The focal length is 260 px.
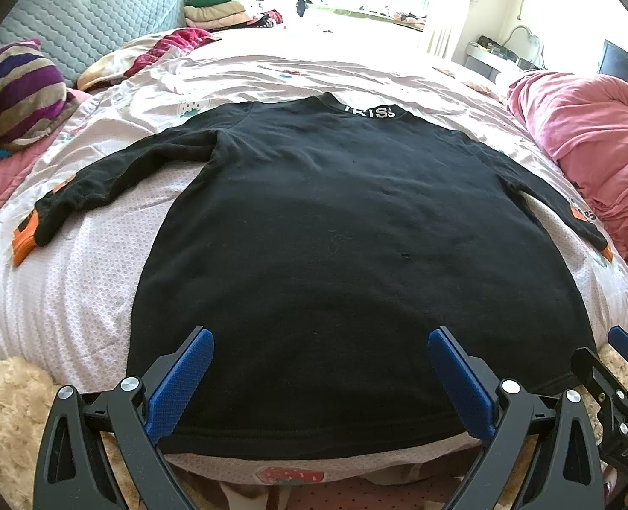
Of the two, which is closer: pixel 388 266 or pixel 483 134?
pixel 388 266

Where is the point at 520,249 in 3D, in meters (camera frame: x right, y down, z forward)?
(0.226, -0.008, 0.224)

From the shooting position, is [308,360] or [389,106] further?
[389,106]

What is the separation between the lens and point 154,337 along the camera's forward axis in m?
0.135

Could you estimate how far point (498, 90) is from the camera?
3.009 feet

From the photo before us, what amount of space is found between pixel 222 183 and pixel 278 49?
859 millimetres

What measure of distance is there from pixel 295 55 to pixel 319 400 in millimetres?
897

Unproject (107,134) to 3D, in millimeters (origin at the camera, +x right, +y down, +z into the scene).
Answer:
(-335, -196, 294)

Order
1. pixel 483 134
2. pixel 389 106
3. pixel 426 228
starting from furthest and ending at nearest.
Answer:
pixel 483 134 → pixel 389 106 → pixel 426 228

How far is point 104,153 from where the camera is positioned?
0.274 metres

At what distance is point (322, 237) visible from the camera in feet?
0.648

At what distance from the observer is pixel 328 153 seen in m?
0.292

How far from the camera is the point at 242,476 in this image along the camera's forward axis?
134mm

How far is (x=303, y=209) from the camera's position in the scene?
8.41 inches

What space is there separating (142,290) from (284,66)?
64.0cm

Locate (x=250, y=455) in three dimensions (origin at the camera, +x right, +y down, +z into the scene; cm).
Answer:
(-3.8, 11.9, 12.0)

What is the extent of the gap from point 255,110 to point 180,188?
0.189 meters

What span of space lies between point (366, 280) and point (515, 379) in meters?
0.156

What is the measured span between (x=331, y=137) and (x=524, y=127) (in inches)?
29.53

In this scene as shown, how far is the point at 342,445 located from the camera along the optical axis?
0.127m

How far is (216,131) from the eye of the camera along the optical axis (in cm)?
24.6

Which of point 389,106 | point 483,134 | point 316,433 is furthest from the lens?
point 483,134

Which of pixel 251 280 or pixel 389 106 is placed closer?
pixel 251 280
